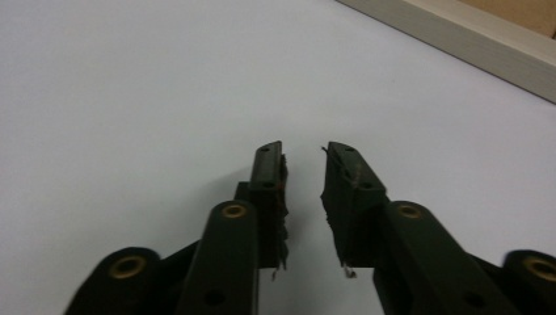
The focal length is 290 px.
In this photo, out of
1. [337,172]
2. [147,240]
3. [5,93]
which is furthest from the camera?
[5,93]

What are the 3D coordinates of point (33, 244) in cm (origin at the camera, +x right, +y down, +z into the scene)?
(-10.4, 3.7, 12.0)

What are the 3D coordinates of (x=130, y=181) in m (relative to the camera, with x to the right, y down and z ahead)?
(-0.071, 0.011, 0.136)

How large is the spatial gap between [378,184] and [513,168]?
112 mm

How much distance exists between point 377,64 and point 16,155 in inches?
8.06

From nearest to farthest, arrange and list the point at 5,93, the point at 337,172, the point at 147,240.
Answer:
the point at 337,172
the point at 147,240
the point at 5,93

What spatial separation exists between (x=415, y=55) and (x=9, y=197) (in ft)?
0.765

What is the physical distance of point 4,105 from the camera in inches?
6.25

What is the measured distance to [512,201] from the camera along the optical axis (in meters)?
0.133

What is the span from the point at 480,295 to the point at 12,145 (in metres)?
0.199

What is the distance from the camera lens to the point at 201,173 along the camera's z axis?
0.138 m

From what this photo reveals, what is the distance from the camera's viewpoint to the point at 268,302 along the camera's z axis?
0.110 meters

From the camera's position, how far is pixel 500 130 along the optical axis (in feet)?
0.504

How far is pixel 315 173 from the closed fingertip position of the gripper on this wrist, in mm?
26

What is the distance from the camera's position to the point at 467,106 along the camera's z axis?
162 mm

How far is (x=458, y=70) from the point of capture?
177mm

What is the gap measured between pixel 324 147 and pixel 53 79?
0.165m

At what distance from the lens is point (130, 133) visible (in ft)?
0.490

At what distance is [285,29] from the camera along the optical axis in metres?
0.193

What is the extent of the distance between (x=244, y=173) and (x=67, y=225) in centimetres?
8.1

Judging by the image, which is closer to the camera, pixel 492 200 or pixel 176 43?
pixel 492 200

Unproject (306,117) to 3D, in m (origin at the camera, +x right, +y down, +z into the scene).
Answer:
(0.015, -0.022, 0.156)

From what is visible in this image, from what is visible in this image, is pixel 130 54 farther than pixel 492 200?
Yes

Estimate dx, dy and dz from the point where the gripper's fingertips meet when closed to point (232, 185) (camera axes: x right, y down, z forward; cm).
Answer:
(-3.1, 0.6, 2.2)

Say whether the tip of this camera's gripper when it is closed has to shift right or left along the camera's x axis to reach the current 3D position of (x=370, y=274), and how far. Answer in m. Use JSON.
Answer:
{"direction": "right", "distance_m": 0.023}

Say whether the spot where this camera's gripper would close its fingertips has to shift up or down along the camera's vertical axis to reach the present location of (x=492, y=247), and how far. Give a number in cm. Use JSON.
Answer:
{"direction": "down", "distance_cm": 3.1}
